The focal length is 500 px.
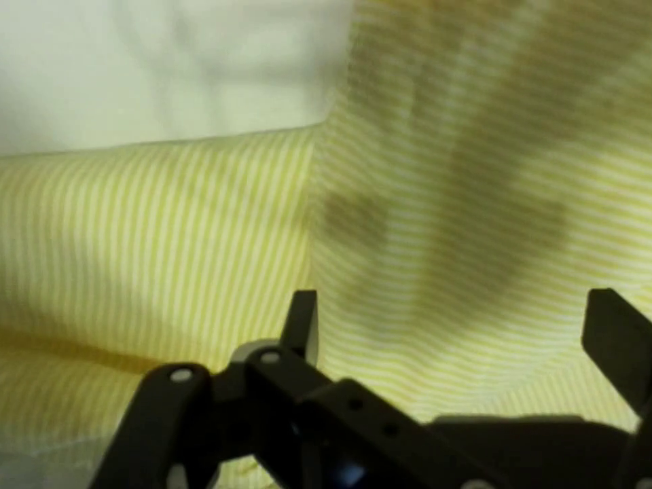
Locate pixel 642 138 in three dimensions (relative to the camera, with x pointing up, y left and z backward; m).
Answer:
(0.060, -0.179, -0.270)

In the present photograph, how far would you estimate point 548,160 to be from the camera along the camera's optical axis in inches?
11.04

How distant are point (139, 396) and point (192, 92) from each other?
10.70 inches

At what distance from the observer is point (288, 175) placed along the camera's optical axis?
0.333 metres

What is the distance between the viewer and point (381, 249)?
0.314 metres

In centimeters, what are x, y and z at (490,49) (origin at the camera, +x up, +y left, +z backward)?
(10.6, -9.0, -26.7)

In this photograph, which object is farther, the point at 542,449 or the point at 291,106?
the point at 291,106

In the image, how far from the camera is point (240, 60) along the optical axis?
325mm

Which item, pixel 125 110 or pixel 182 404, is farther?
pixel 125 110

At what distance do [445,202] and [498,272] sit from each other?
55mm

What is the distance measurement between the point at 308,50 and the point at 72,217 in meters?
0.191

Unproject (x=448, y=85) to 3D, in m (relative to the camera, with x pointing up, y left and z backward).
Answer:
(0.089, -0.069, -0.276)

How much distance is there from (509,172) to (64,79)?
0.288 metres

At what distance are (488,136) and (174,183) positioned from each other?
0.202 meters

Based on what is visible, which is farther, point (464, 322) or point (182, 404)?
point (464, 322)

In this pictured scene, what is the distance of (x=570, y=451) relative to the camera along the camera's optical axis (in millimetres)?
85

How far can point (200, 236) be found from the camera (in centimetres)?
34.4

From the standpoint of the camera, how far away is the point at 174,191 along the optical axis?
1.105 ft

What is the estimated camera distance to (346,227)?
0.319 m

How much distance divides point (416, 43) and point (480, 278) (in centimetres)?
14.6

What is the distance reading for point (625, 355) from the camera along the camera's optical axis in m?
0.132
